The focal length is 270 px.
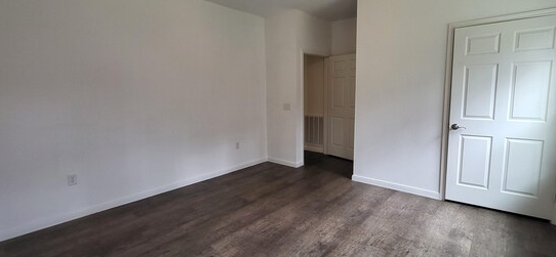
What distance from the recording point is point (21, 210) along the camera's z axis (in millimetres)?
2564

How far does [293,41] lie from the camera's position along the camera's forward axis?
430 cm

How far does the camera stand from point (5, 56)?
7.85 ft

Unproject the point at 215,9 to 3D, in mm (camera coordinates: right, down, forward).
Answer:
(-905, -1750, 3913)

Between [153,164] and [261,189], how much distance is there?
1.42 m

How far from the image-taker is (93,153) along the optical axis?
2966mm

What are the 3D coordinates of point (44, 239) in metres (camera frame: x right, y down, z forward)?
(-2.11, 1.00, 2.50)

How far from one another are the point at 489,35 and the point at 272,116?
3213 millimetres

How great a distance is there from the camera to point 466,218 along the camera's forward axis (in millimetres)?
2647

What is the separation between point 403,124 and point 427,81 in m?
0.57

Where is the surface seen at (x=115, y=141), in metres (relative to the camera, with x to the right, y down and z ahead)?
(-1.86, 0.15, 3.12)

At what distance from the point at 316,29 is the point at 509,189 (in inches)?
140

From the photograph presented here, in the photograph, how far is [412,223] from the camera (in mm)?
2574

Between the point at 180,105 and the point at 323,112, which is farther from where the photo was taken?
the point at 323,112

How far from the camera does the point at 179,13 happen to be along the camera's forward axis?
139 inches

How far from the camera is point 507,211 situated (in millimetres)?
2703

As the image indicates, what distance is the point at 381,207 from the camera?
2.95m

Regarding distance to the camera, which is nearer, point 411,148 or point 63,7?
point 63,7

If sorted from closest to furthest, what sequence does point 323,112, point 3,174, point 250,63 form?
1. point 3,174
2. point 250,63
3. point 323,112

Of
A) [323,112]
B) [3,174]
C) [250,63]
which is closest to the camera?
[3,174]

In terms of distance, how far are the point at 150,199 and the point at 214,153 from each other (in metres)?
1.11

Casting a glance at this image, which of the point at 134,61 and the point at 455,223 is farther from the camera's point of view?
the point at 134,61

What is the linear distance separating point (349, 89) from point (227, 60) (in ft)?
7.37
